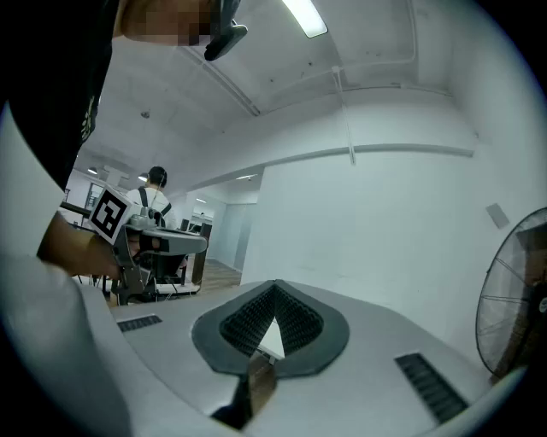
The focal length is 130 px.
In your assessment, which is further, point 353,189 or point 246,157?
point 246,157

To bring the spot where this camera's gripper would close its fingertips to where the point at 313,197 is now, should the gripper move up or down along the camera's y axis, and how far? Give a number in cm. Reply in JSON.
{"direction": "up", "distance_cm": 22.0}

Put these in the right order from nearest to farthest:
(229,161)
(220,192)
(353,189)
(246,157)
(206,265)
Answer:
(353,189)
(246,157)
(229,161)
(206,265)
(220,192)

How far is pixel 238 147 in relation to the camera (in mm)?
2162

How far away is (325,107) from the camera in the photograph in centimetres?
132.2

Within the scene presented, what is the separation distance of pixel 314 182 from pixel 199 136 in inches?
151.33

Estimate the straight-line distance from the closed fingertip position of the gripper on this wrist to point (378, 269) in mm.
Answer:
1008

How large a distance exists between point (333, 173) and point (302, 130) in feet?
2.53

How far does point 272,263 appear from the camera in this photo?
3.977 ft

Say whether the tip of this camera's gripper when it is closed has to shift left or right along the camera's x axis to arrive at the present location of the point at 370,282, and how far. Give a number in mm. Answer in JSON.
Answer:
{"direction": "right", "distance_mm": 677}

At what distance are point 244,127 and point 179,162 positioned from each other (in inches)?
152.21

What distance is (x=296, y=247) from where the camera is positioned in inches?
44.22

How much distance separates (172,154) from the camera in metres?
3.96

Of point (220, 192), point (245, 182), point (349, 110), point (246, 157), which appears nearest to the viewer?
point (349, 110)

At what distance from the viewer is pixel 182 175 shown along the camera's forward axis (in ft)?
13.56

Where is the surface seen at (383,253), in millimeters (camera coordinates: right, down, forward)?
(762, 265, 735)

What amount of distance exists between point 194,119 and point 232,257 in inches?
170.78

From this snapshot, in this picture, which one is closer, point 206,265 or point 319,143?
point 319,143

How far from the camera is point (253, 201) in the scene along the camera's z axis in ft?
14.64

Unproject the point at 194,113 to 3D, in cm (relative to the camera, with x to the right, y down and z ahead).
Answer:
(-199.4, -251.7, 238.6)

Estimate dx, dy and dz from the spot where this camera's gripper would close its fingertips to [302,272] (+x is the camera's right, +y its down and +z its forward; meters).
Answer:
(0.242, 0.431, 0.919)

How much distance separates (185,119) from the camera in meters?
2.52

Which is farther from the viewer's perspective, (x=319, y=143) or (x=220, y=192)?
(x=220, y=192)

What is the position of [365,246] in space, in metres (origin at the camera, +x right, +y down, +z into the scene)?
(0.658, 0.225, 0.818)

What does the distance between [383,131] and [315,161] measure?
740 mm

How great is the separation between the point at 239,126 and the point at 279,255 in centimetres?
278.2

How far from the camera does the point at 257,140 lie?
1.86m
